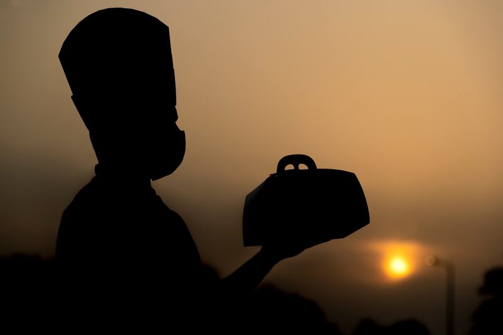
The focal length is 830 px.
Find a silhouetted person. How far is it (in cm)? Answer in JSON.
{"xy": [121, 194], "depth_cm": 169.2}
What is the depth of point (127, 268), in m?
1.60
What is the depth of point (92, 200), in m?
1.66
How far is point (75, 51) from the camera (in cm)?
173.5
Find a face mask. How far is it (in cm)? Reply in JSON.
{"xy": [168, 154], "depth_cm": 175.9}
